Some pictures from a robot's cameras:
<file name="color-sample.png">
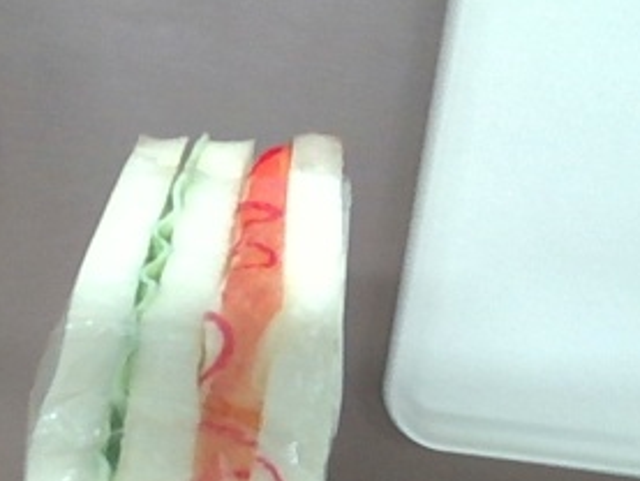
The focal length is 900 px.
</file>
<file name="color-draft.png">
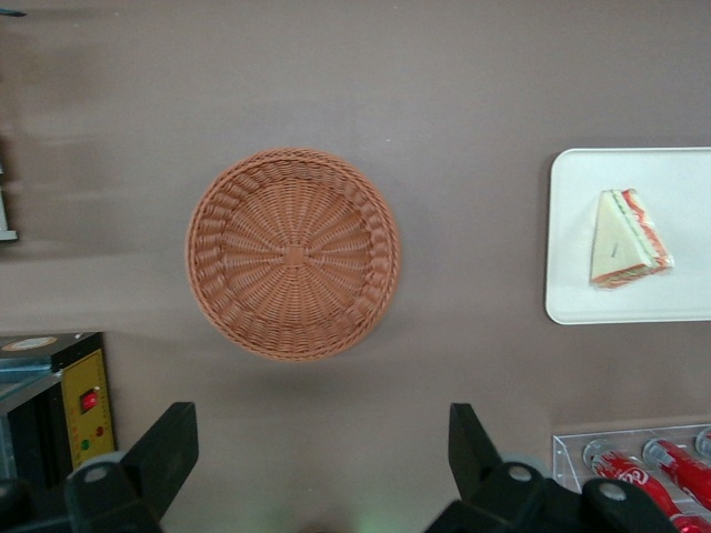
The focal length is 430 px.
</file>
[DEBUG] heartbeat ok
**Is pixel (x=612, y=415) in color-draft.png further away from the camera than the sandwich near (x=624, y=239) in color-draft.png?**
Yes

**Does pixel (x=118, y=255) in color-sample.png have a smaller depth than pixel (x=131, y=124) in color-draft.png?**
Yes

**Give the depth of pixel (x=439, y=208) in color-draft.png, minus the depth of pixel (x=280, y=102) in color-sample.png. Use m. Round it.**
0.19

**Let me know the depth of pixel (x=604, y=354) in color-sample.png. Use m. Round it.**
0.48

